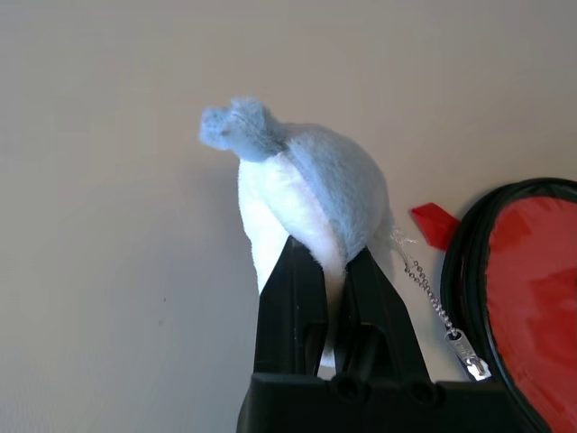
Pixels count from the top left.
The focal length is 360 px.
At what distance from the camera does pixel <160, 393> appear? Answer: 16.8 cm
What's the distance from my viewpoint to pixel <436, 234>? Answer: 22.2 cm
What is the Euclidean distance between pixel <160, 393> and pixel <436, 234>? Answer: 17.9 cm
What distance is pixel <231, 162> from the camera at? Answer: 21.2 cm
